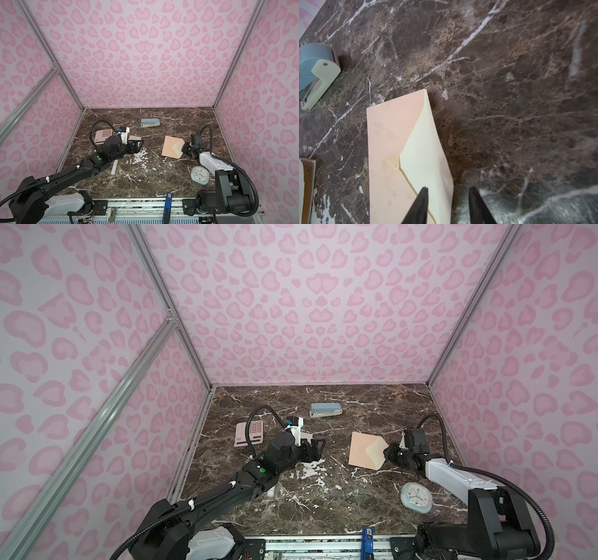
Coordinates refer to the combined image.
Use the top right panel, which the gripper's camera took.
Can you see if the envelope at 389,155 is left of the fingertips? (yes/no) Yes
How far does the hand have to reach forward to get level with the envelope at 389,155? About 6.8 cm
